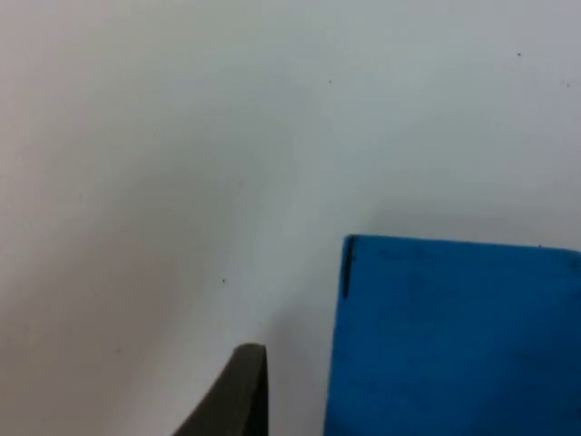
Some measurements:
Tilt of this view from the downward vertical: 27°
